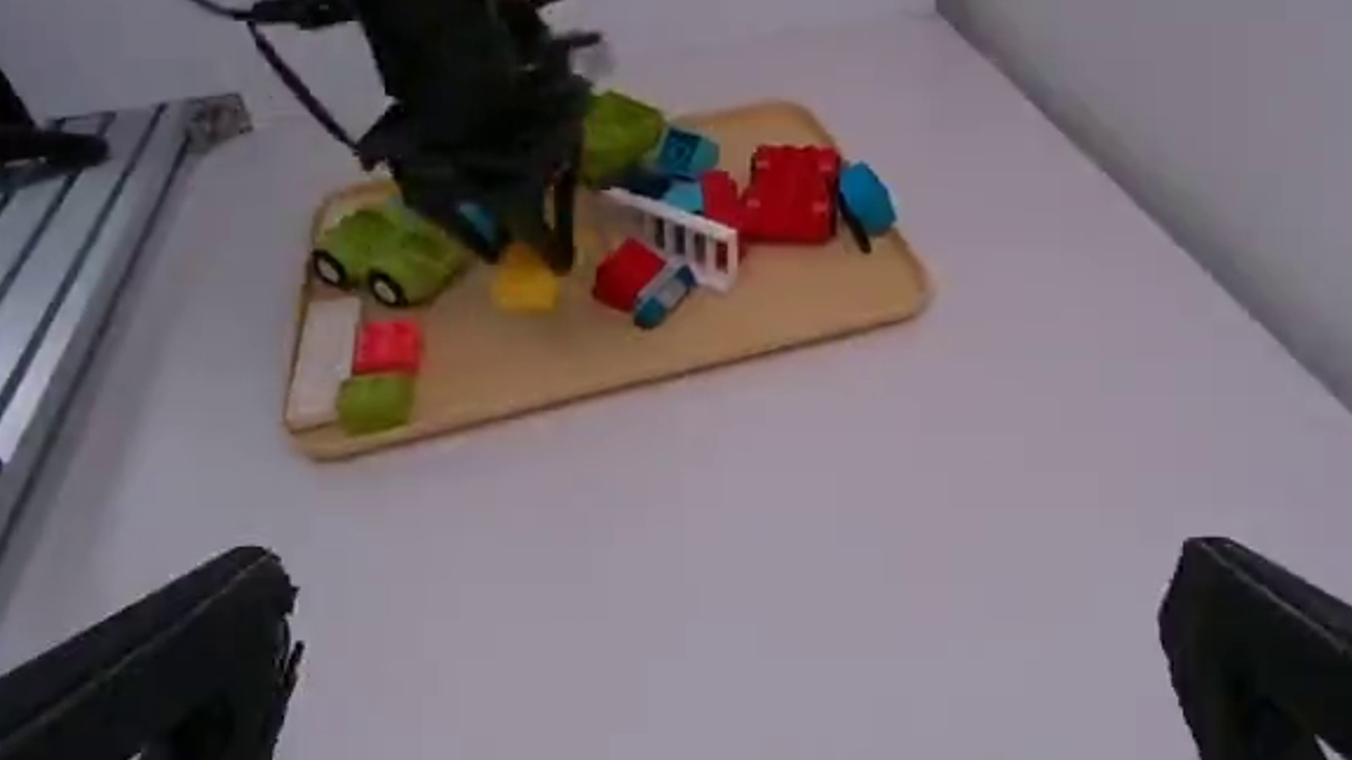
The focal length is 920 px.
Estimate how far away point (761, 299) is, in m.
0.565
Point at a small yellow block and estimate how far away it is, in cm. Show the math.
Pixel: (526, 287)
Edge pixels: (494, 277), (557, 277)
Size in the image = 557 - 494 = 63 px
Physical size ≈ 3.5 cm
Depth = focal length × physical size / size in the image = 920 × 3.5 / 63 = 51.1 cm
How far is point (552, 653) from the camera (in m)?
0.396
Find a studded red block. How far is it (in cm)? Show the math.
Pixel: (386, 341)
Edge pixels: (355, 347), (421, 347)
Size in the image = 421 - 355 = 66 px
Physical size ≈ 3.9 cm
Depth = focal length × physical size / size in the image = 920 × 3.9 / 66 = 54.4 cm
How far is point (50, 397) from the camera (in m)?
0.501
